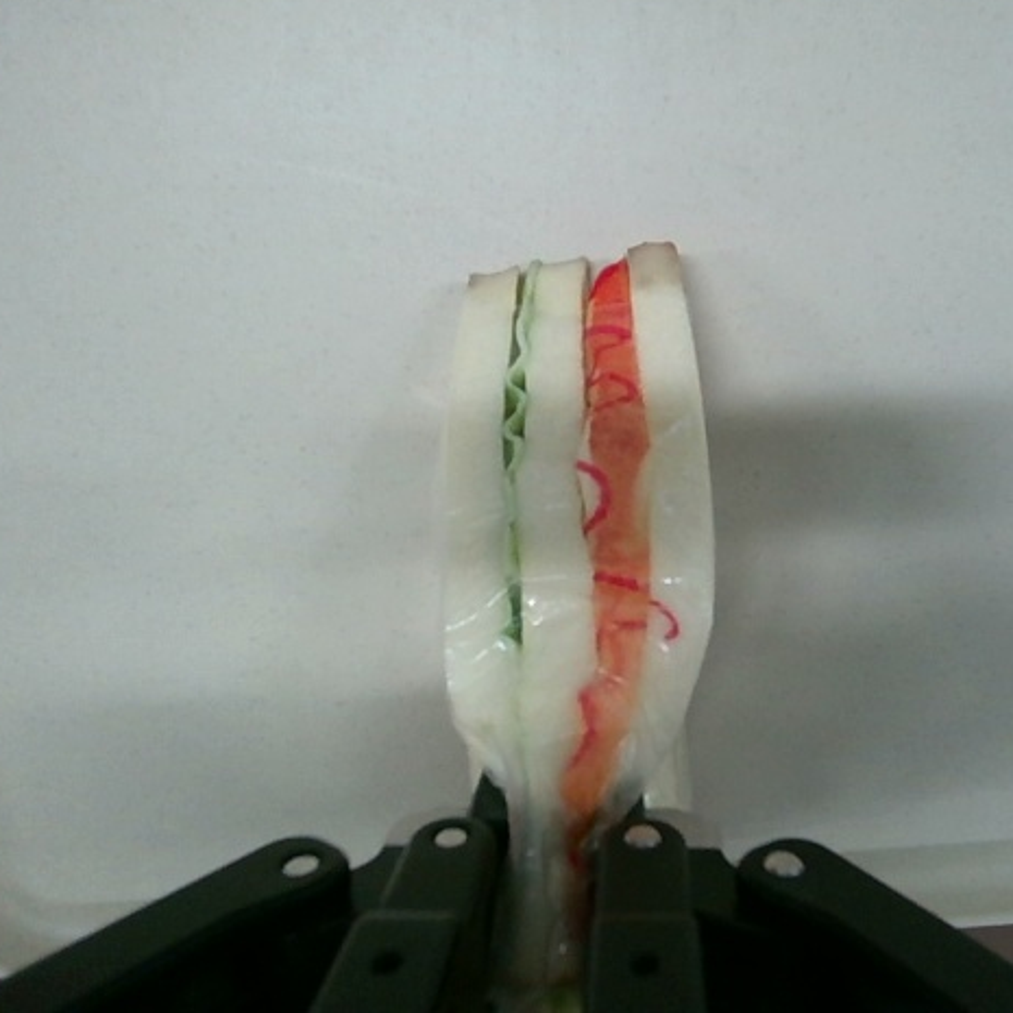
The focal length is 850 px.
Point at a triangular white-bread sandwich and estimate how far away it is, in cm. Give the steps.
Position in the image: (578, 491)
Edges: (445, 612), (711, 612)
Apparent span = 711 - 445 = 266 px
Physical span ≈ 4.3 cm
Depth = focal length × physical span / apparent span = 850 × 4.3 / 266 = 13.7 cm
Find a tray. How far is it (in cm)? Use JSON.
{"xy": [994, 218], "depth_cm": 19.1}
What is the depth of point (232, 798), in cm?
22.8
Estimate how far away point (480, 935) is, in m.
0.105
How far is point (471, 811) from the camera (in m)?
0.128
